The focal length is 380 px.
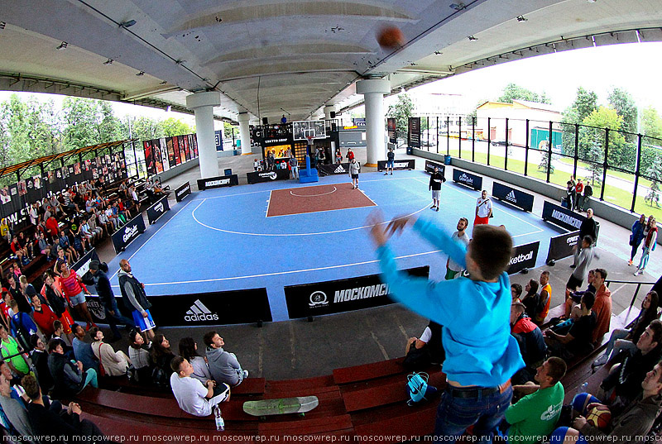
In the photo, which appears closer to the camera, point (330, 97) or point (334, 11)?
point (334, 11)

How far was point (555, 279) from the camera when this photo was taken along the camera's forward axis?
37.5 ft

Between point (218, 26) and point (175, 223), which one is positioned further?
point (175, 223)

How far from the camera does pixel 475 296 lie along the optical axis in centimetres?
230

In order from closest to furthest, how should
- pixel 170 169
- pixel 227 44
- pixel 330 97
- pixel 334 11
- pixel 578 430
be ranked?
pixel 578 430 → pixel 334 11 → pixel 227 44 → pixel 170 169 → pixel 330 97

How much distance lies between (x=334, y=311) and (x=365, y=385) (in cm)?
388

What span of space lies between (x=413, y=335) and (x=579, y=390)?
3.85 metres

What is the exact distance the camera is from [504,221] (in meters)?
17.5

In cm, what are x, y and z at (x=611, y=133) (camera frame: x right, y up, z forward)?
(2719, 859, 3719)

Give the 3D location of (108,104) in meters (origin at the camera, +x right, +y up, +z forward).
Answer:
(-39.98, 21.14, 68.94)

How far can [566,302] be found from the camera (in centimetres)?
830

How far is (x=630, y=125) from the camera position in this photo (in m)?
43.9

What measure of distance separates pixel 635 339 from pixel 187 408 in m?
6.36

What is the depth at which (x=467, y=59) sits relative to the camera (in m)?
30.7

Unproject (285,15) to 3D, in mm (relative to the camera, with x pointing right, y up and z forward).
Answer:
(-1796, 8239, 15258)

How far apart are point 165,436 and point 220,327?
5371 mm

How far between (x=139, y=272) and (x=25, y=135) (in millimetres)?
55654

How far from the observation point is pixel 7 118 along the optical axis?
54.0 m

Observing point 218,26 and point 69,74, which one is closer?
point 218,26

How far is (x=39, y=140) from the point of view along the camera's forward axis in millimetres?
55406

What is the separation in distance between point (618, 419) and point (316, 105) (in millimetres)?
67353

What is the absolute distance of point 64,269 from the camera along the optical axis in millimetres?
9820

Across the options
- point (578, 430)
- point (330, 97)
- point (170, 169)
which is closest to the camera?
point (578, 430)
